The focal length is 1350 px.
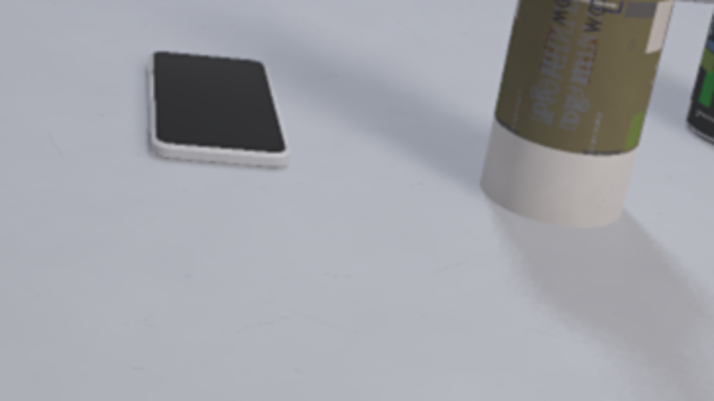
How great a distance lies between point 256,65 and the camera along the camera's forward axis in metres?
0.82

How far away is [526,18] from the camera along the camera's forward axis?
0.67m

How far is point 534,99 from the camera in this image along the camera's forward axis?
0.67 m

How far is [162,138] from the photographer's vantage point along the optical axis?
69.1cm

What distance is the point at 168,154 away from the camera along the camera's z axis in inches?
27.03

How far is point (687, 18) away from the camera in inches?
44.10

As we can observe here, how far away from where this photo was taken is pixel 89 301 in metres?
0.55

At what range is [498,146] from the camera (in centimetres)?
69.8

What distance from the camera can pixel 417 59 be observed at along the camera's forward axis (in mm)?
906
